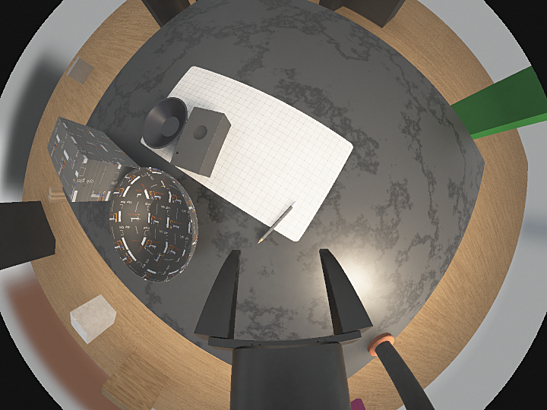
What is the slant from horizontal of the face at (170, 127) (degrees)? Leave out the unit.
0
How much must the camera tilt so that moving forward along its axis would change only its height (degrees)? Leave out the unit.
2
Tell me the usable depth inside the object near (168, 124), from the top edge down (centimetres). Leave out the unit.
3
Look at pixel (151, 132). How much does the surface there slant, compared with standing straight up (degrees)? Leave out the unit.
47
